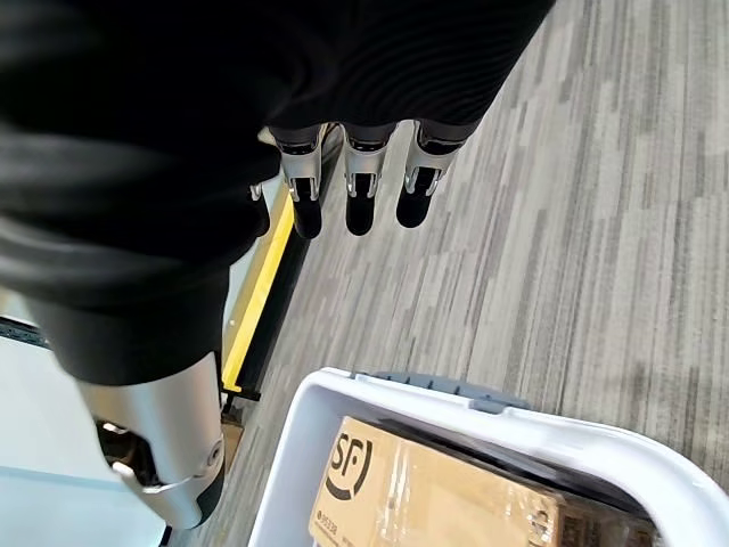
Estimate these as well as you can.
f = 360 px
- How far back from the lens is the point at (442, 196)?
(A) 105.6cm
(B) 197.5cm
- A
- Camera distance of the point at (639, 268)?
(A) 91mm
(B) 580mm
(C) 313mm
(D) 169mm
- B
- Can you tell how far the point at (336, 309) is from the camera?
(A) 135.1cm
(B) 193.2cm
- A
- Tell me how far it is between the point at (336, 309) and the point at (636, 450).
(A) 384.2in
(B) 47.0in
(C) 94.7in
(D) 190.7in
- B
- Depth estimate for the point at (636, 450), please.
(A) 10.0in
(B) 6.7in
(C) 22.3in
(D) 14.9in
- B
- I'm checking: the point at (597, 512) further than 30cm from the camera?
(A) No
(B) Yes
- A
